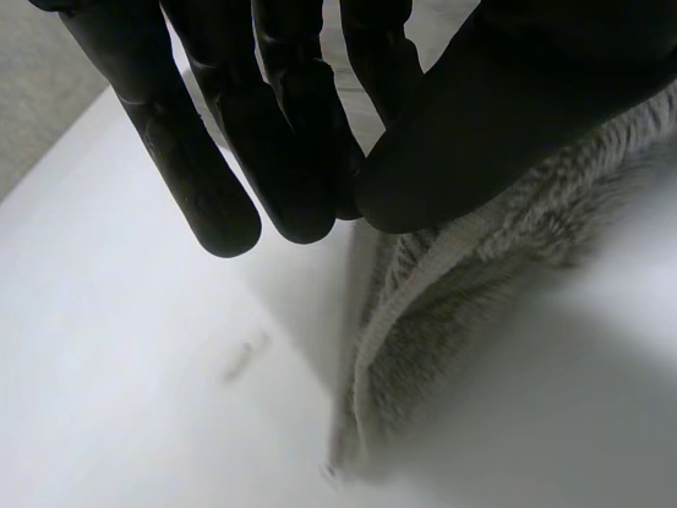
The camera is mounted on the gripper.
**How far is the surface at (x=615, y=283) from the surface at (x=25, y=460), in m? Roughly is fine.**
0.30 m

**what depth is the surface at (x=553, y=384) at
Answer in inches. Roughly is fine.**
5 in

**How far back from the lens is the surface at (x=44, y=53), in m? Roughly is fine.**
0.60 m

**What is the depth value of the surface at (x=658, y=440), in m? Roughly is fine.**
0.12 m

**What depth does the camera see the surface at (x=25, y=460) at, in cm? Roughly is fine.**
27 cm

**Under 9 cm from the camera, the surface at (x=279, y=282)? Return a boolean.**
false

